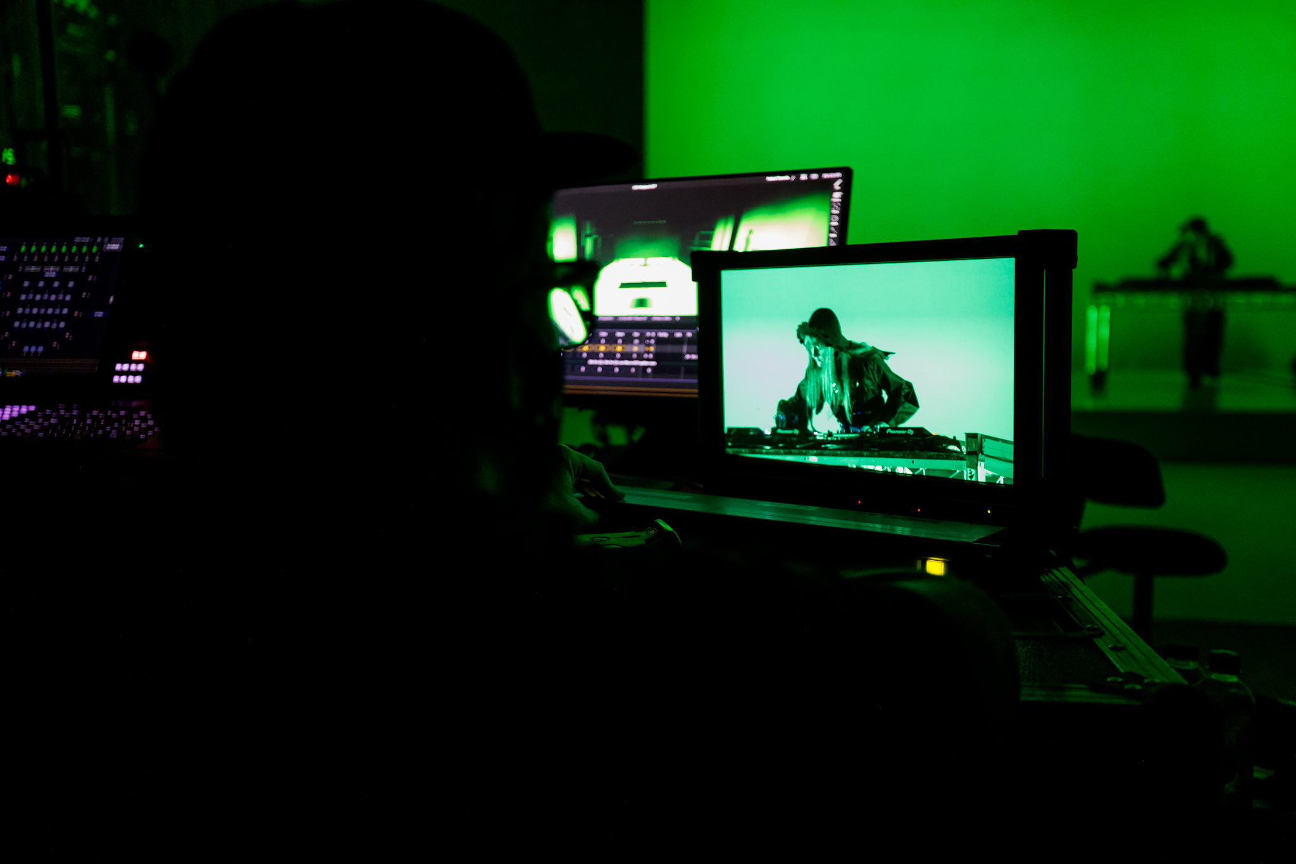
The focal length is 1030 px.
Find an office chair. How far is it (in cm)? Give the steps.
Pixel: (1131, 540)
Edge pixels: (1083, 437), (1150, 642)
Size in pixels = √((1150 − 1083)² + (642 − 437)²) = 216 px
Real size ≈ 87.9 cm
Distance from the camera = focal length × real size ÷ size in pixels = 1030 × 87.9 ÷ 216 = 419.2 cm
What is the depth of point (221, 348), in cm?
154.3
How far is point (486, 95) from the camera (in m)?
1.510
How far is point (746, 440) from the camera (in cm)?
279.3
